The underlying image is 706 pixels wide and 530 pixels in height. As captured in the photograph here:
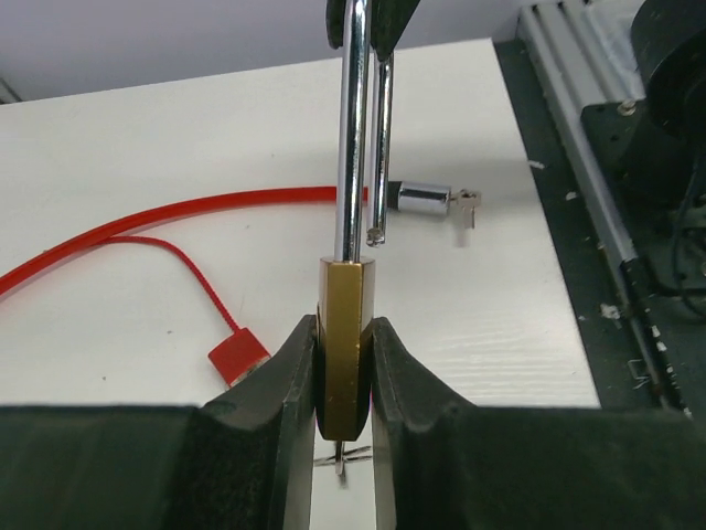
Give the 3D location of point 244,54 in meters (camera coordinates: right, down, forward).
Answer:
(-0.148, -0.287, 0.563)

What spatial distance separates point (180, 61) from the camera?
571 millimetres

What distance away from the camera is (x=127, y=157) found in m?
0.466

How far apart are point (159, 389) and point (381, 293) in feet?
0.566

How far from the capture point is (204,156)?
0.445m

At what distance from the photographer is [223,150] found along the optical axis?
0.447 meters

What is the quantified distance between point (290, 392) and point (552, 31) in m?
0.547

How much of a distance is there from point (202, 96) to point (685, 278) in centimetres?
51.3

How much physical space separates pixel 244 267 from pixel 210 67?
368 millimetres

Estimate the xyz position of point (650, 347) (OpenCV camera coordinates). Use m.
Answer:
(0.191, 0.049, 0.275)

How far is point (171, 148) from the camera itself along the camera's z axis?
1.519ft

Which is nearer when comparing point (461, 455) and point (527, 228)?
point (461, 455)

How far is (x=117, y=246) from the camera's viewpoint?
1.275ft

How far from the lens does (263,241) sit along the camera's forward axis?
36.5cm

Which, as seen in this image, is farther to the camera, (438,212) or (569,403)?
(438,212)

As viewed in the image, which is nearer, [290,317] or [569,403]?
[569,403]

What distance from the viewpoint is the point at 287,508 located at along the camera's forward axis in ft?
0.221
